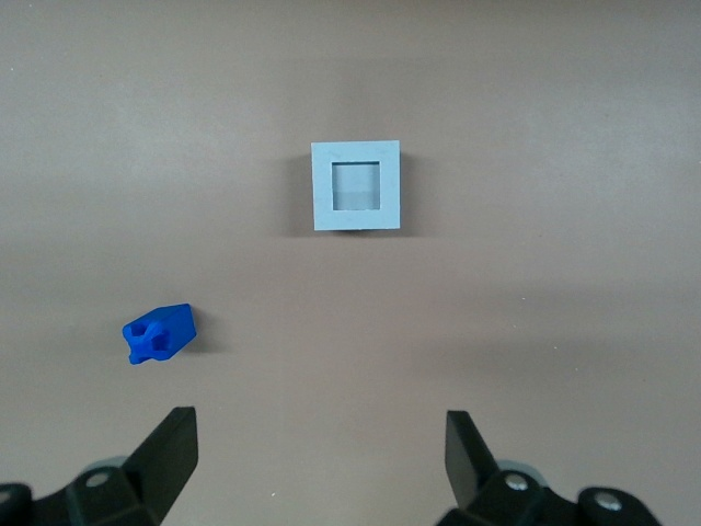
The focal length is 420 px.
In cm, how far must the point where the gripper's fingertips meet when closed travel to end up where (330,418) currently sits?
43.8

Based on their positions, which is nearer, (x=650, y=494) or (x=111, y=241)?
(x=111, y=241)

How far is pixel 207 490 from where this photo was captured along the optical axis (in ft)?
1.908

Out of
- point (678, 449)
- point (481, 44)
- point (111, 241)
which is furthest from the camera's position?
point (678, 449)

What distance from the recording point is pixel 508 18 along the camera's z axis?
0.488 metres

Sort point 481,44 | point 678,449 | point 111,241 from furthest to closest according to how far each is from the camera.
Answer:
point 678,449 → point 111,241 → point 481,44

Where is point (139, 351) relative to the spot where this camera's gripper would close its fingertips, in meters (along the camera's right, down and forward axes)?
(-0.225, 0.042, 0.301)

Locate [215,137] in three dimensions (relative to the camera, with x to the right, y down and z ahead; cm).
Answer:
(-17.0, -15.3, 51.0)

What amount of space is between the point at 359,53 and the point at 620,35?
307 mm

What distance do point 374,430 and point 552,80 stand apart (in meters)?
0.494

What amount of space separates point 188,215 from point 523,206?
1.361 feet

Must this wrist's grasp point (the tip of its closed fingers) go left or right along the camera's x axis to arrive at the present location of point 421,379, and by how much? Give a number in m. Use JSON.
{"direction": "right", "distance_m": 0.096}

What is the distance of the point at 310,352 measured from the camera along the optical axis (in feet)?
1.808

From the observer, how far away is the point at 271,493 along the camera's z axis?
0.582 metres

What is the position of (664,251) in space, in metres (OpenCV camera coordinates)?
(0.391, -0.015, 0.528)

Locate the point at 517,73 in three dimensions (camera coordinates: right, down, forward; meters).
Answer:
(0.192, -0.225, 0.497)

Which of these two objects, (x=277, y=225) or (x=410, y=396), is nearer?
(x=277, y=225)

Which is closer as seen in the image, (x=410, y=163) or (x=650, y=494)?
(x=410, y=163)

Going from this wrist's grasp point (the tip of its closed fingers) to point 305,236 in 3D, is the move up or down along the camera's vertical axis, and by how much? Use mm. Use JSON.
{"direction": "up", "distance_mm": 88}

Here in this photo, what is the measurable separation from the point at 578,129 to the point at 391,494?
1.758 ft

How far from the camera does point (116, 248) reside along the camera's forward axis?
1.743 feet

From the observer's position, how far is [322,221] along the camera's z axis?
17.61 inches

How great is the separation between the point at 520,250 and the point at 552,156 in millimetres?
120

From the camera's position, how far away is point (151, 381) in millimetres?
558

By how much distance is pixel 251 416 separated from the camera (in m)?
0.565

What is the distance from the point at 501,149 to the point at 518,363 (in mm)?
275

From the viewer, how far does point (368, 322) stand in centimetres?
54.5
